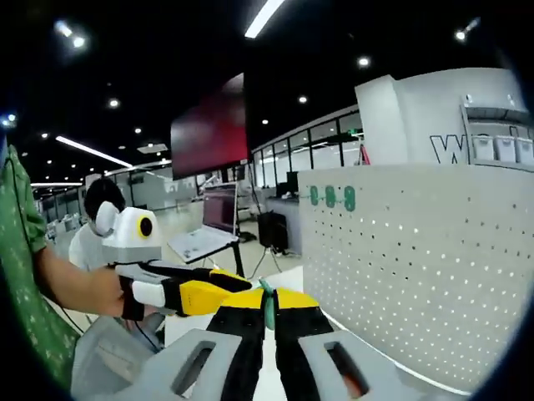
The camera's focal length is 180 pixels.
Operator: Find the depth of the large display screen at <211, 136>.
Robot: ~65 cm
